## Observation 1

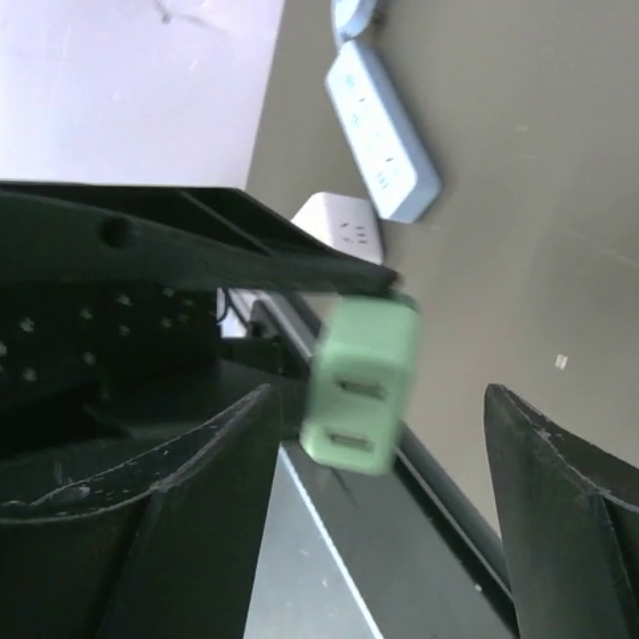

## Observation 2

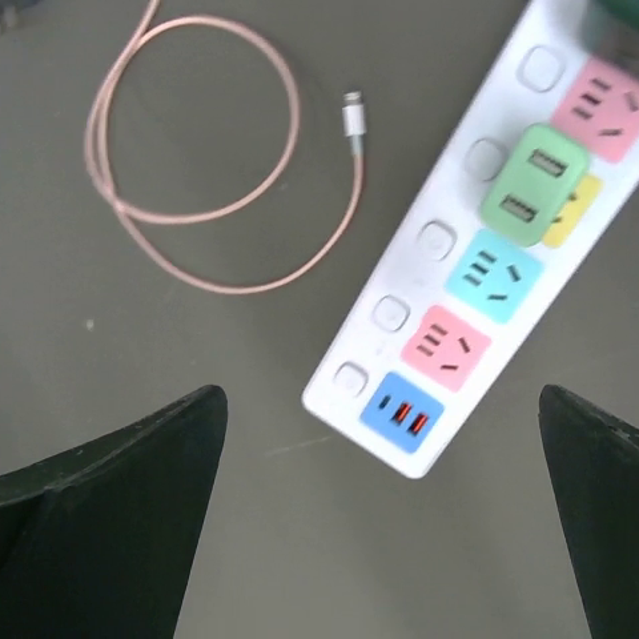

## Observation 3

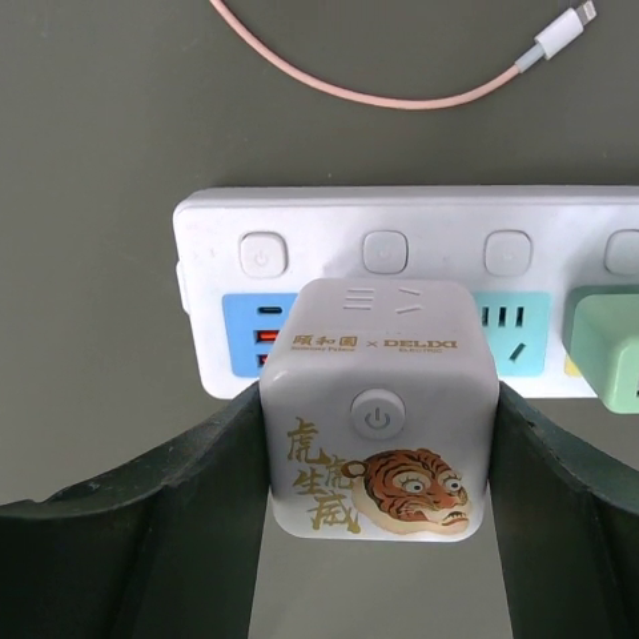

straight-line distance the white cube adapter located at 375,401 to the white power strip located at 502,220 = 0.083 m
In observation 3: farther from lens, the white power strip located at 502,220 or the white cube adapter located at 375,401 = The white power strip
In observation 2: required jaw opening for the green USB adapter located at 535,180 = 0.025 m
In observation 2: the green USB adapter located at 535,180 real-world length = 0.039 m
